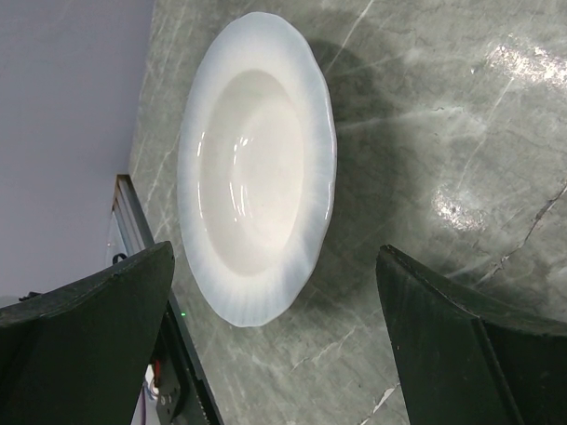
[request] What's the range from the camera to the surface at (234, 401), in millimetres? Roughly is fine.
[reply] 305mm
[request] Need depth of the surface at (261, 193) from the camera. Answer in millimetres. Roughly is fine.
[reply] 247mm
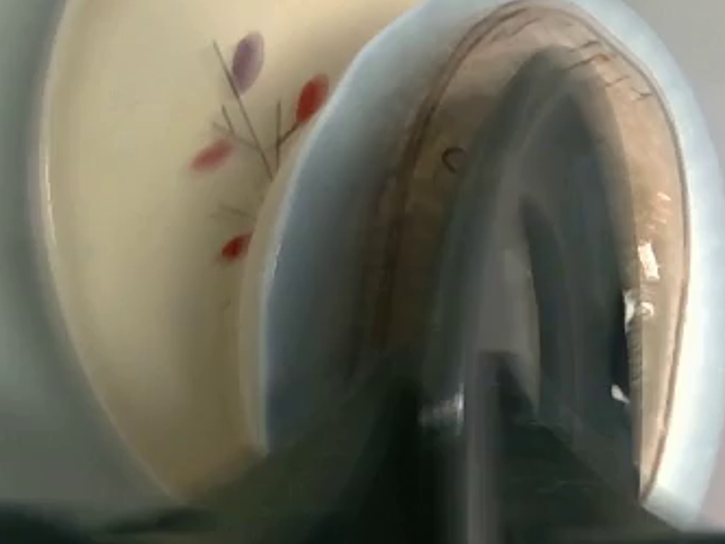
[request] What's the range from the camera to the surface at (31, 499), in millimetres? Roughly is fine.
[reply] 221mm
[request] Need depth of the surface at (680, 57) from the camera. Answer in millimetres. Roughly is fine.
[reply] 335mm
